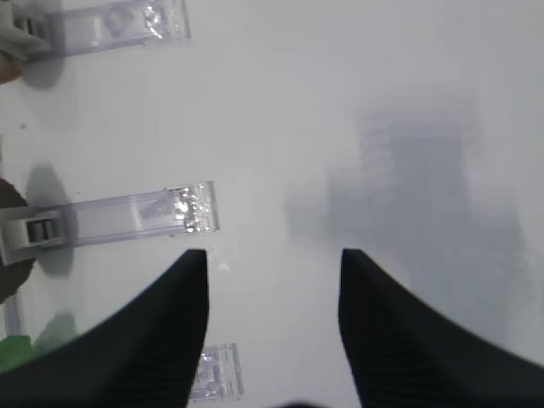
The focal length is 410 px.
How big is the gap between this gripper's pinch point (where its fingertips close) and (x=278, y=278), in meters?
0.19

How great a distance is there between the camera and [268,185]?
1.022 feet

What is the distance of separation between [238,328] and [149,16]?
9.61 inches

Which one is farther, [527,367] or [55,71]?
[55,71]

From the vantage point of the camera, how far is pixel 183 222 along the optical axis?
316 mm

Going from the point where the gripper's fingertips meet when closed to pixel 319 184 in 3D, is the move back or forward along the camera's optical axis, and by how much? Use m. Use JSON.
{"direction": "forward", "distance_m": 0.187}

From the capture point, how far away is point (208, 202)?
1.031 feet

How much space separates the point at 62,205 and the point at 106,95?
0.09m

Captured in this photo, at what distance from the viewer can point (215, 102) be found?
0.31 metres

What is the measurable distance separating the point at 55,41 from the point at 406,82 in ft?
0.87

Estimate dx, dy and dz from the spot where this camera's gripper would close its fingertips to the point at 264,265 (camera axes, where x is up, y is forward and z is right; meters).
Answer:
(-0.031, 0.190, -0.007)

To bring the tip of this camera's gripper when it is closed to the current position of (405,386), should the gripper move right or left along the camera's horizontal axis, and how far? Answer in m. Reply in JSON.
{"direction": "right", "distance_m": 0.022}

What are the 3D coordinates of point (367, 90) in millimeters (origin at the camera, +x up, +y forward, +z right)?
(74, 305, 68)

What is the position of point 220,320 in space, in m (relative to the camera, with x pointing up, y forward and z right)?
(-0.098, 0.315, -0.041)

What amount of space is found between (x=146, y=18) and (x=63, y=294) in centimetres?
22.0

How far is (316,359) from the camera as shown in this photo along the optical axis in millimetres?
311

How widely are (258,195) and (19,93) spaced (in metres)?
0.20

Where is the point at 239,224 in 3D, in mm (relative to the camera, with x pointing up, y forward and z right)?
(-26, 313, -27)

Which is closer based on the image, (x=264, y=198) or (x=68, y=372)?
(x=68, y=372)

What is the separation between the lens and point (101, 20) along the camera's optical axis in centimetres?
31.6

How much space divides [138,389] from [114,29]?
31.3cm

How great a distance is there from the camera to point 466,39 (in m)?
0.30

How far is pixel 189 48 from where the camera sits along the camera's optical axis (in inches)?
12.31

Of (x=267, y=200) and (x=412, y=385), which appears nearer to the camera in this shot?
(x=412, y=385)

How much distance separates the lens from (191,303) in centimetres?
9.7
